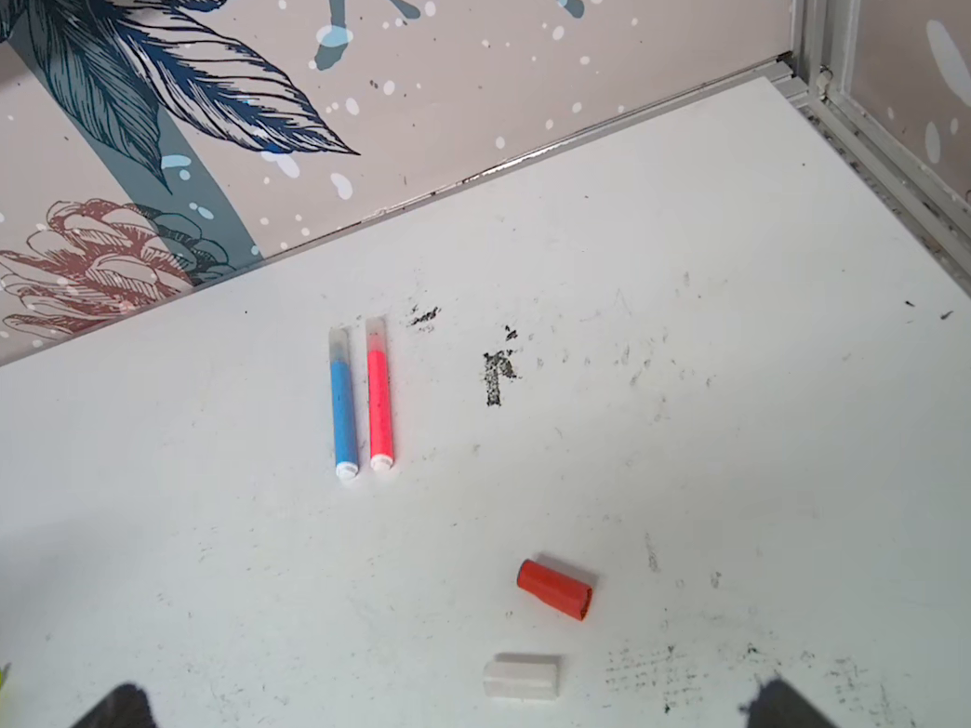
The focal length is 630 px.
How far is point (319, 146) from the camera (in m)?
0.607
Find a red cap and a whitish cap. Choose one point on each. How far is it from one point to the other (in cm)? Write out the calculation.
Red cap: at (555, 588), depth ≈ 33.3 cm
Whitish cap: at (521, 676), depth ≈ 31.6 cm
Difference in the image plane ≈ 4.1 cm
Depth difference = 33.3 − 31.6 = 1.7 cm
Distance = √(difference in the image plane² + depth difference²) = √(4.1² + 1.7²) = 4.4 cm
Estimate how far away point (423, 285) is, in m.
0.532
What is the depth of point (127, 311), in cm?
70.5
